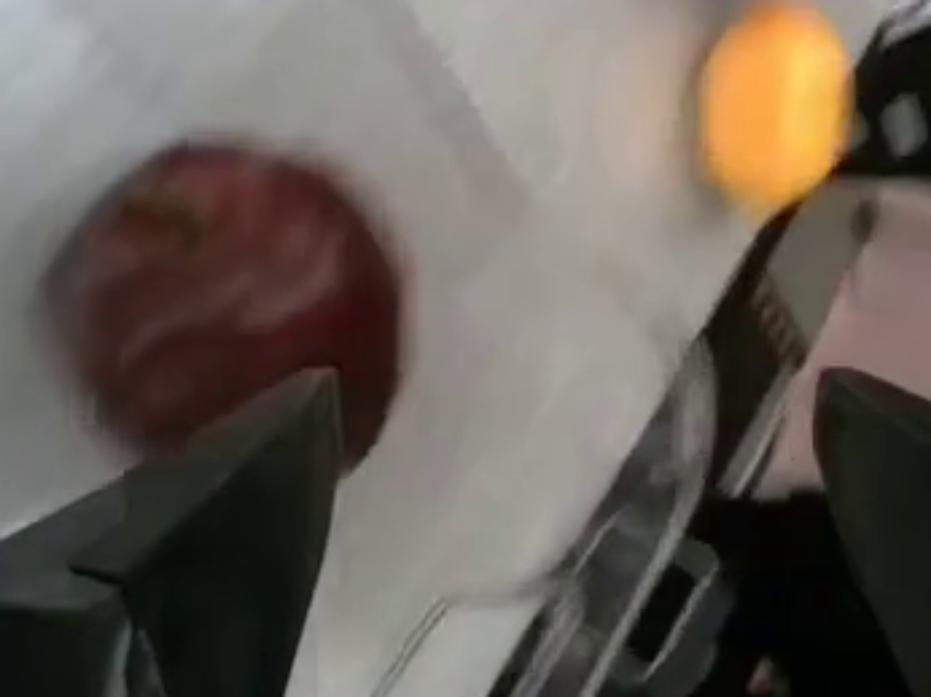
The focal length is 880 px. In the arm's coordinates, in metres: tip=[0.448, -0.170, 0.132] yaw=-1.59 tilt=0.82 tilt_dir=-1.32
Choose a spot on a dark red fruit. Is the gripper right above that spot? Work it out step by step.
Dark red fruit: at (227, 294)
Where the gripper would land: (298, 332)
Gap right in the image ≈ -0.009 m
Gap up in the image ≈ 0.008 m
Image right, in the arm's axes = (cos(yaw), sin(yaw)) = (cos(-1.59), sin(-1.59)) = (-0.019, -1.000)
Image up, in the arm's axes = (-sin(yaw), cos(yaw)) = (1.000, -0.019)
Move = gap right × image right + gap up × image up = -0.009 × (-0.019, -1.000) + 0.008 × (1.000, -0.019) = (0.008, 0.009) m
New position = tip + move = (0.448, -0.170) + (0.008, 0.009) = (0.456, -0.161) m
Length of the move = √(0.008² + 0.009²) = 0.012 m
Lined up (within 0.02 m)? 0.012 < 0.02, so yes
